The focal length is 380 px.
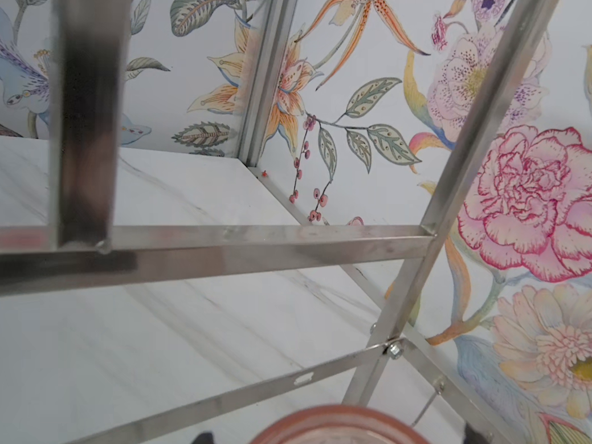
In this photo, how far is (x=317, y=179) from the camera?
56.4 centimetres

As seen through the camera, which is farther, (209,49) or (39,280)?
(209,49)

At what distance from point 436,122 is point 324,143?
0.180 m

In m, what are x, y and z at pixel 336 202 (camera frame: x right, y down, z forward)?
(0.058, -0.026, 0.531)

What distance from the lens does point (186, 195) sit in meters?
0.482

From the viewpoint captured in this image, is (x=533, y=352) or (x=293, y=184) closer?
(x=533, y=352)

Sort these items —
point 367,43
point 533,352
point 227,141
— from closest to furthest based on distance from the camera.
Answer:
point 533,352 < point 367,43 < point 227,141

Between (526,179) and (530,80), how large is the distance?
84 mm

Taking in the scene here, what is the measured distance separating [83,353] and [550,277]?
0.364 m

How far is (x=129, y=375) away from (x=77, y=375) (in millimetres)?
28

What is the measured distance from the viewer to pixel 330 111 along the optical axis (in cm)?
53.9

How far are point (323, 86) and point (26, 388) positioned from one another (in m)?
0.461

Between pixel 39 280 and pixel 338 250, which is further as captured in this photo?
pixel 338 250

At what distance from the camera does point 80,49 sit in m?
0.082

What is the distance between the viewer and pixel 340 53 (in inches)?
20.54

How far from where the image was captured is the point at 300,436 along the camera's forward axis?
91 millimetres

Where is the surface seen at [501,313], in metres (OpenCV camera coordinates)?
(0.197, 0.082, 0.344)

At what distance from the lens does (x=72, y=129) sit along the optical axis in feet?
0.289

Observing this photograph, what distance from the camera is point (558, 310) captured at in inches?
12.05

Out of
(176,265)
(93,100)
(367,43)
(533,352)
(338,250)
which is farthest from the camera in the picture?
(367,43)

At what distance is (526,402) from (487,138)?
269 millimetres

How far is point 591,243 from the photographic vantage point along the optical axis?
0.949 ft

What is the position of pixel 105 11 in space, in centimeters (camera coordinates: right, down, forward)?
(-3.7, -3.8, 8.1)
